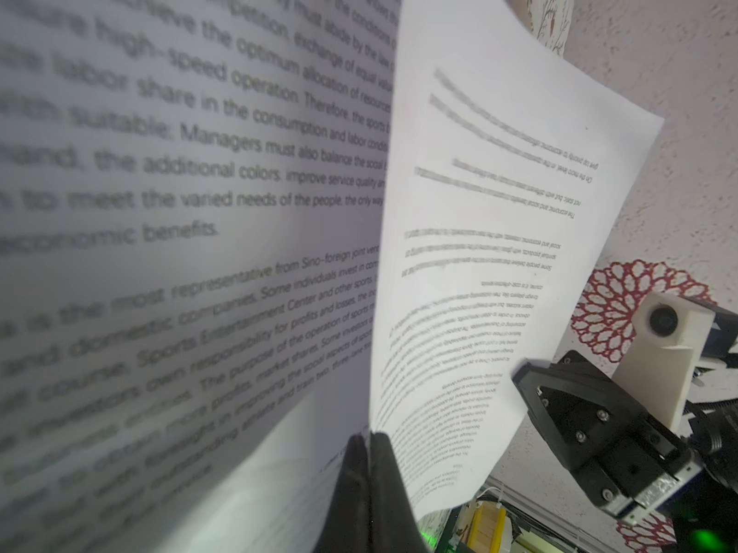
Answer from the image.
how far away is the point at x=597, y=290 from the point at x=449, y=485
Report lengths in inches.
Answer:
16.1 in.
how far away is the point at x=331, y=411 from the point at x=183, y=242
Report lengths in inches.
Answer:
3.3 in.
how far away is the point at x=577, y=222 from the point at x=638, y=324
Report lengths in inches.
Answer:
4.4 in.
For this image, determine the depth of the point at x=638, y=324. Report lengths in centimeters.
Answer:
22.9 cm.
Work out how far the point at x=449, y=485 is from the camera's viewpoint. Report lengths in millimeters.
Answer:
244 mm.
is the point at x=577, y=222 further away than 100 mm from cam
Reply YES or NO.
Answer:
YES.
